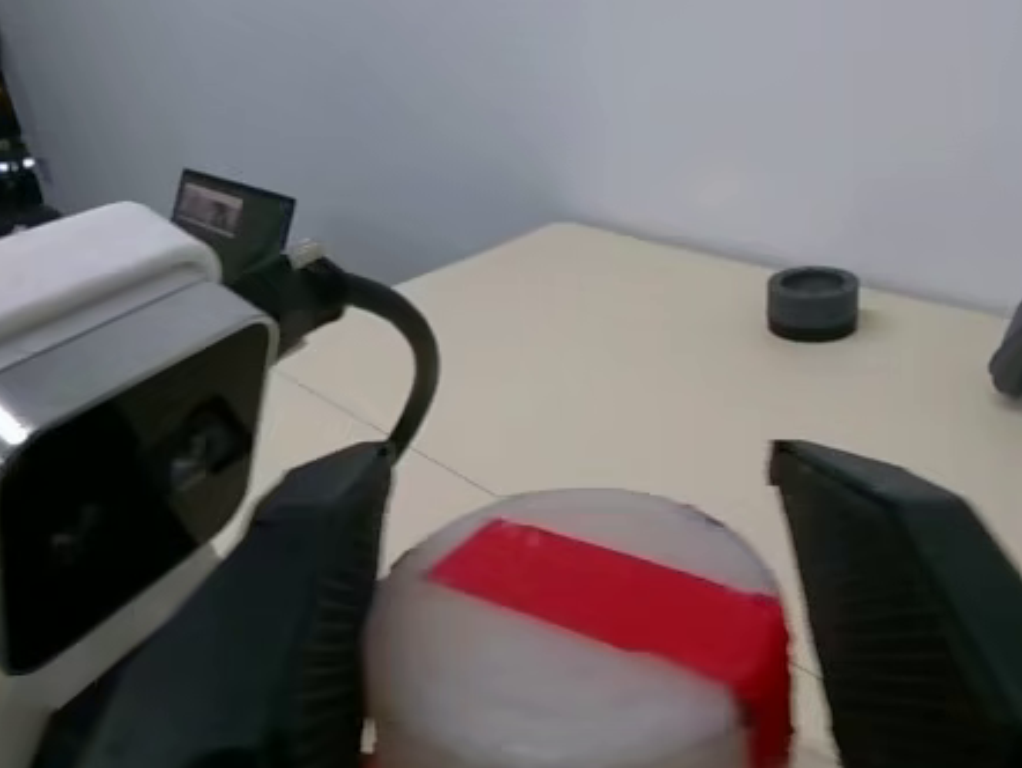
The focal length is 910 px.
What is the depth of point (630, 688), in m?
0.075
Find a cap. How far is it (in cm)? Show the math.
Location: (574, 706)
Edges: (371, 713), (791, 713)
Apparent span = 791 − 371 = 420 px
Physical span ≈ 3.7 cm
Distance = focal length × physical span / apparent span = 910 × 3.7 / 420 = 8.0 cm
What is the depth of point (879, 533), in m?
0.079
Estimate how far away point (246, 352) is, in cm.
11.5
